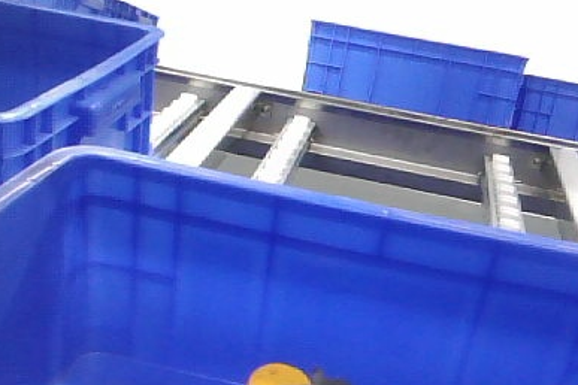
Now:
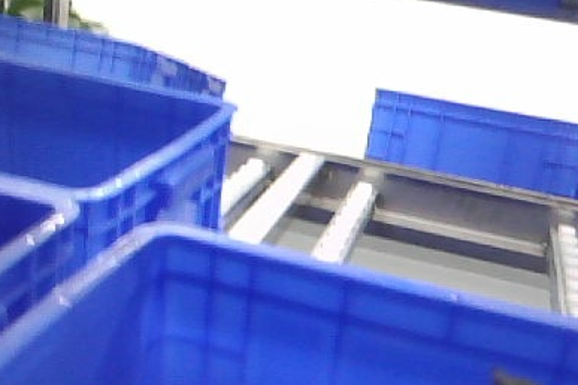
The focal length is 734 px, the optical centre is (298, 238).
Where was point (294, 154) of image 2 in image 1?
[229, 86]
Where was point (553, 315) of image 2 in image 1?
[481, 227]
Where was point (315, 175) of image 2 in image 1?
[251, 108]
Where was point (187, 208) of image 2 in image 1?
[113, 135]
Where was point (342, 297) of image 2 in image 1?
[272, 217]
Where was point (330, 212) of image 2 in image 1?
[266, 145]
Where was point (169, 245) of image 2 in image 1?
[89, 166]
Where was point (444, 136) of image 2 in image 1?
[381, 69]
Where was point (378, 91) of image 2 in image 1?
[314, 23]
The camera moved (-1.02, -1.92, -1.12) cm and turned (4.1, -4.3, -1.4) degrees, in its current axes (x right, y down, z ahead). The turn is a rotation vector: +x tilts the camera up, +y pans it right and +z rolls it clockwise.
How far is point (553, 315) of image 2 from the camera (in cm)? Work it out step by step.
Same point in image 1: (481, 227)
Lens distortion: small
Corrected for the turn = (481, 227) rotated by (-4.1, 4.3, 1.4) degrees = (541, 285)
Disparity in y = 285 − 315 = -30 px
Pixels from centre = 285 − 238 = 47 px
Depth = (focal length × move down − pixels from centre × move ahead) / disparity = (734 × (-1.92) − 47 × (-1.12)) / (-30) = (-1409.28 − (-52.64)) / (-30) = -1356.64 / (-30) = 45.2 cm
